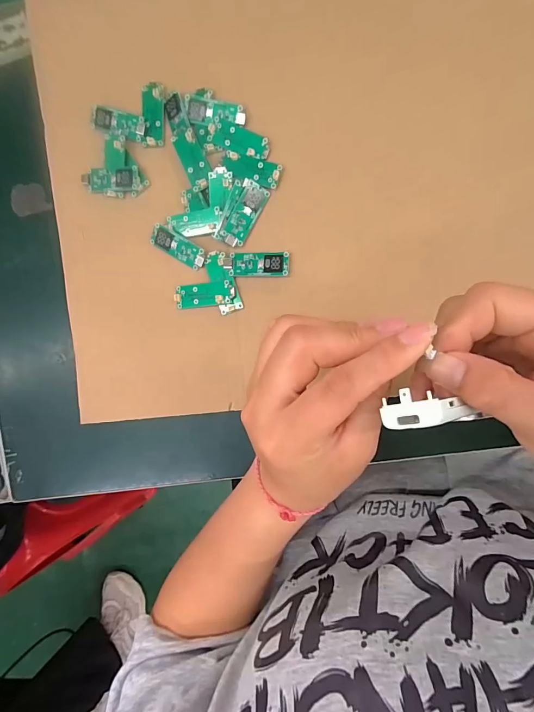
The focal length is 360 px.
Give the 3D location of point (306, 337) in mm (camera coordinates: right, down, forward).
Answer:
(16, -8, 152)

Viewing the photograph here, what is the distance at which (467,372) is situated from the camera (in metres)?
0.144

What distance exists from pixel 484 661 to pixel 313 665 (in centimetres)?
8.1

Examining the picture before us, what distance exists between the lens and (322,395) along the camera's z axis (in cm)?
14.8

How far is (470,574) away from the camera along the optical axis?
0.695 ft

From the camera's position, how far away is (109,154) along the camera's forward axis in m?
0.303

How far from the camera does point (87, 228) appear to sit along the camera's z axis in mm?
323

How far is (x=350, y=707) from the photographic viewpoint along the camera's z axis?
0.165 m

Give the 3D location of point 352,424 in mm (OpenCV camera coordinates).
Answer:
(40, 32, 170)

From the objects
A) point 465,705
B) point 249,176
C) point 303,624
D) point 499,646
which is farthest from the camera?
point 249,176

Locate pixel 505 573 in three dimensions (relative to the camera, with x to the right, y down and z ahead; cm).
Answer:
(13.5, 12.3, 20.6)

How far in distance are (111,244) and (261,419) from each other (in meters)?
0.249

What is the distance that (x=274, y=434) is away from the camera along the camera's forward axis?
15.9 centimetres

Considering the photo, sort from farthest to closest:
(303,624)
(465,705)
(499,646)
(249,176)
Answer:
(249,176), (303,624), (499,646), (465,705)

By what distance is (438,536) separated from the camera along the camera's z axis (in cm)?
23.8

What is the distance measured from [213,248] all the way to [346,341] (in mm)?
183

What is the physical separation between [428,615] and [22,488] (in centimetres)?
35.2

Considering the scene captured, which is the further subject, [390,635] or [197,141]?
[197,141]

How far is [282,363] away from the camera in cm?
15.5

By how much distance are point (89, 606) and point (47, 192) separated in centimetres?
125.7

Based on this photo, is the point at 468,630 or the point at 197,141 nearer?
the point at 468,630

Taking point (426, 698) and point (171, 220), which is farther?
point (171, 220)

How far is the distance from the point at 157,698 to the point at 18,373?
0.282m
